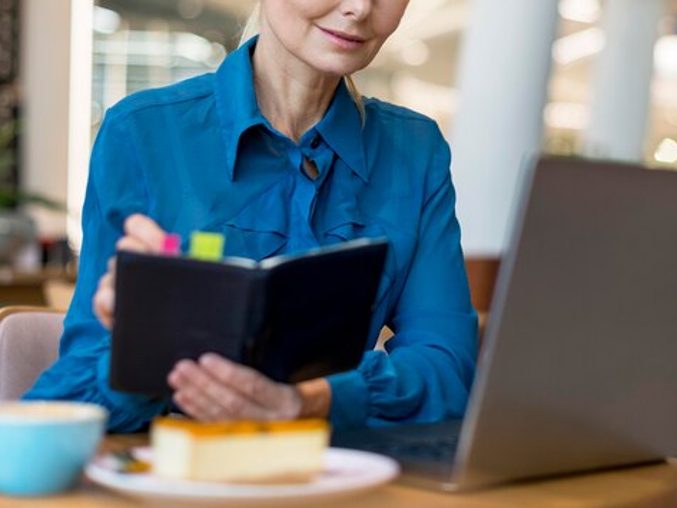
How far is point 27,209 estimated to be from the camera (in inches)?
281

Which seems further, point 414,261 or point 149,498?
point 414,261

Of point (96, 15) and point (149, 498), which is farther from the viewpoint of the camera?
point (96, 15)

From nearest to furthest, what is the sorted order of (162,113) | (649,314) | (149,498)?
(149,498)
(649,314)
(162,113)

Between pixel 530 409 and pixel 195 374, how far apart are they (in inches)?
9.7

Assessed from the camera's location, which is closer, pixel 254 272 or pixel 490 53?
pixel 254 272

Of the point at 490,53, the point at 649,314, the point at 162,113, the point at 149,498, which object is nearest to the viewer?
the point at 149,498

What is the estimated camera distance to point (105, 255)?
136cm

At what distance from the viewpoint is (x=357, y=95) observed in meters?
1.62

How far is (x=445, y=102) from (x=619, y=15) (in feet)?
27.0

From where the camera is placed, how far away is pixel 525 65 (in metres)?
6.89

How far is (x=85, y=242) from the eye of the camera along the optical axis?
1391mm

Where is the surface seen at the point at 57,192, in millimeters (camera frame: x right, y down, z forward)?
(-1448, -318, 7383)

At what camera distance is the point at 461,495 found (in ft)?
3.25

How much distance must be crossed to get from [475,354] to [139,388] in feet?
1.71

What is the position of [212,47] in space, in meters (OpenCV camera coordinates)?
(-0.87, -1.43, 9.90)

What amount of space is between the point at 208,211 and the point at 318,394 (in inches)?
11.5

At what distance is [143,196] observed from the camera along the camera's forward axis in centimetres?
142

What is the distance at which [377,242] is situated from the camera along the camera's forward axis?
1.05 metres

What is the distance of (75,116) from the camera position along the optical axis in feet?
24.7

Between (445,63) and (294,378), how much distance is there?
58.1ft

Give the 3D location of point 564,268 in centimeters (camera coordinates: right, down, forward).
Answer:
(15, 1, 95)

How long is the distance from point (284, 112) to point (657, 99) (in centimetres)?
2002
